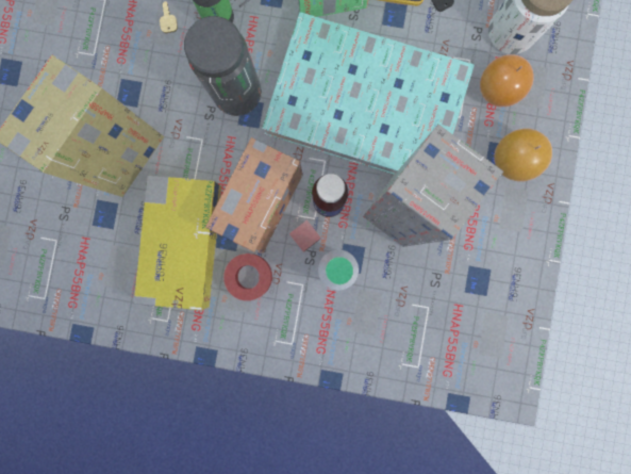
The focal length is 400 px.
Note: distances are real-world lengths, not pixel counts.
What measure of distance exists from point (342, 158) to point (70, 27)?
42.5 cm

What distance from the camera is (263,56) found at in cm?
55.7

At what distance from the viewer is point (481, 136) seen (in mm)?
546

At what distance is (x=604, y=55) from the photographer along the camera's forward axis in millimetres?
1234

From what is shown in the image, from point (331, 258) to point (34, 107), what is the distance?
13.29 inches

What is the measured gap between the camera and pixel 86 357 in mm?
810

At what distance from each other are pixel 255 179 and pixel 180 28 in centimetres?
27.0

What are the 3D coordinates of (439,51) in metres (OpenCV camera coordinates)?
(0.173, -0.257, 0.554)

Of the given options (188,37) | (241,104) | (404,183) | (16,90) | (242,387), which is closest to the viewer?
(404,183)

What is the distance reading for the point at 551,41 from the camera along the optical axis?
552 mm

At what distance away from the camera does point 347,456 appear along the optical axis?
1.924 ft

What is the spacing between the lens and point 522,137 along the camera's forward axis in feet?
1.60

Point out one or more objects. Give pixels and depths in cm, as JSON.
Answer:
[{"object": "book", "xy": [363, 94], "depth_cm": 52.8}, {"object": "box", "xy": [78, 131], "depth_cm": 40.2}]

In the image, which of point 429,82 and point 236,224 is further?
point 429,82

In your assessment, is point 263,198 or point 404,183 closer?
point 404,183

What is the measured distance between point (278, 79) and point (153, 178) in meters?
0.21

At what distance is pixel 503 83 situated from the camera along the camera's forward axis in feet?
1.63

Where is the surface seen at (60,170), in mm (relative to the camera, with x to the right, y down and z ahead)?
(-265, -68, 412)
